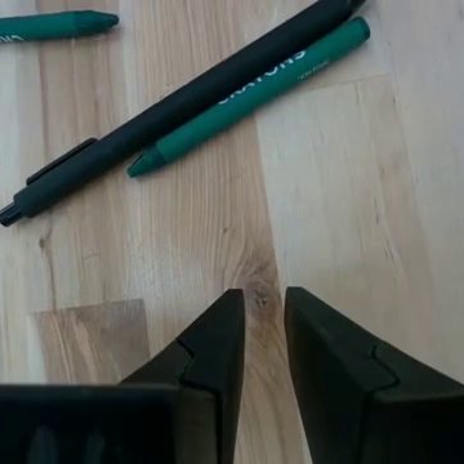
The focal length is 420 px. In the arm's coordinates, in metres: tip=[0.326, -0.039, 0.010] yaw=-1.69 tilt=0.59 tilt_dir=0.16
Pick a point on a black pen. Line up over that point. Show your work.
Black pen: at (94, 156)
Going straight down, the gripper lands at: (273, 311)
Gap right in the image ≈ -0.056 m
Gap up in the image ≈ 0.050 m
Image right, in the arm's axes = (cos(yaw), sin(yaw)) = (cos(-1.69), sin(-1.69)) = (-0.119, -0.993)
Image up, in the arm's axes = (-sin(yaw), cos(yaw)) = (0.993, -0.119)
Move = gap right × image right + gap up × image up = -0.056 × (-0.119, -0.993) + 0.050 × (0.993, -0.119) = (0.056, 0.050) m
Goal = tip + move = (0.326, -0.039) + (0.056, 0.050) = (0.382, 0.011) m
Distance to move = √(0.056² + 0.050²) = 0.075 m
Lined up before the move (within 0.02 m)? 0.075 ≥ 0.02, so no
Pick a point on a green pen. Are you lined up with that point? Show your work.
Green pen: at (66, 25)
Going straight down, the gripper lands at: (273, 311)
Gap right in the image ≈ -0.071 m
Gap up in the image ≈ 0.101 m
Image right, in the arm's axes = (cos(yaw), sin(yaw)) = (cos(-1.69), sin(-1.69)) = (-0.119, -0.993)
Image up, in the arm's axes = (-sin(yaw), cos(yaw)) = (0.993, -0.119)
Move = gap right × image right + gap up × image up = -0.071 × (-0.119, -0.993) + 0.101 × (0.993, -0.119) = (0.109, 0.058) m
Goal = tip + move = (0.326, -0.039) + (0.109, 0.058) = (0.435, 0.019) m
Distance to move = √(0.109² + 0.058²) = 0.123 m
Lined up (within 0.02 m)? 0.123 ≥ 0.02, so no
